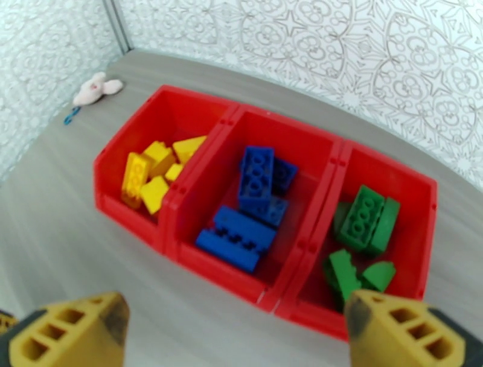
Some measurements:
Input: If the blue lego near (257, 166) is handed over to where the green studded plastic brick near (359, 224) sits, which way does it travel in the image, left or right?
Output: right
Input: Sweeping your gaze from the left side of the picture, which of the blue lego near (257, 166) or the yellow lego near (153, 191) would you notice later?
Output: the blue lego
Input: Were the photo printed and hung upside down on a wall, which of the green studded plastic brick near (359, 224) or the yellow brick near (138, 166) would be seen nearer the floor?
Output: the yellow brick
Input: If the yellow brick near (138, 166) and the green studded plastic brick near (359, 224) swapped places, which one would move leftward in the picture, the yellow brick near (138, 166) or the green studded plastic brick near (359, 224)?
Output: the green studded plastic brick
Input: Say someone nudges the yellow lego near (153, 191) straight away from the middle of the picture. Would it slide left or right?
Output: left
